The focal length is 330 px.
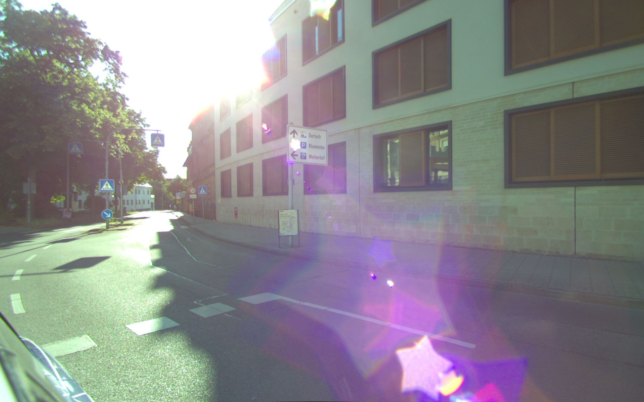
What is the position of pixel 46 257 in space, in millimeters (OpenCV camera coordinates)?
(-8446, 1757, 10453)

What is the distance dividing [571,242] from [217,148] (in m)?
25.4

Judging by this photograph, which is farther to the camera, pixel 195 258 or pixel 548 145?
pixel 195 258

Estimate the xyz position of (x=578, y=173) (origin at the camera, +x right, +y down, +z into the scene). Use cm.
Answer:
(630, -62, 806)

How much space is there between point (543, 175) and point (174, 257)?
10745 millimetres

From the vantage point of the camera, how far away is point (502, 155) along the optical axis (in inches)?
359

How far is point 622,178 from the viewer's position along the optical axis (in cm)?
757

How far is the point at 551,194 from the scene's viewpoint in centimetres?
833

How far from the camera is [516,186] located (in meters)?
8.80

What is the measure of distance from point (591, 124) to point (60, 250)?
54.9 feet

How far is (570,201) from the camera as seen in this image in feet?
26.5

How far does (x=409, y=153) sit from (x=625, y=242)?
5.98m

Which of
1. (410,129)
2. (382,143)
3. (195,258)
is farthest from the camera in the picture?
(382,143)

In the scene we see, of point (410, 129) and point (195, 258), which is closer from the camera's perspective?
point (195, 258)

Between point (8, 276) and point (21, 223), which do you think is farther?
point (21, 223)

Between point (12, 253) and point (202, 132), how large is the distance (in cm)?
2769

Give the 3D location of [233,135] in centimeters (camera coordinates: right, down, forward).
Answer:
(-598, -446, 2399)

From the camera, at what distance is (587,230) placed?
7.83 metres

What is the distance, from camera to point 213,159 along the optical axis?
3075 cm

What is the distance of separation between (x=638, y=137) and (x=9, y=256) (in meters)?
17.6

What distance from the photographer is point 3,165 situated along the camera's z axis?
906 inches

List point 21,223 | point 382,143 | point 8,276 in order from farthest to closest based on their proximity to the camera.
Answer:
point 21,223, point 382,143, point 8,276

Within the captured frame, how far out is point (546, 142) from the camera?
859cm
